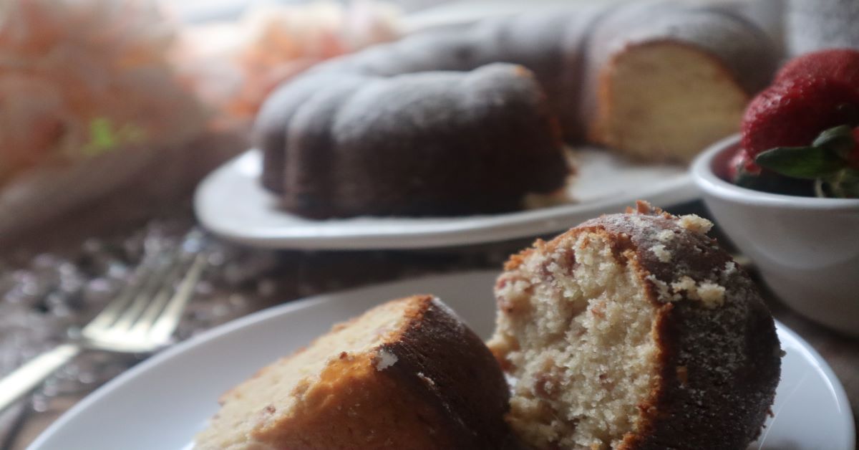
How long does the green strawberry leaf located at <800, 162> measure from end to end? 2.7cm.
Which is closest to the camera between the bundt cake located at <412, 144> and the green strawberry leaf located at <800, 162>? The green strawberry leaf.
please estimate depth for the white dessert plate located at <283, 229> 47.2cm.
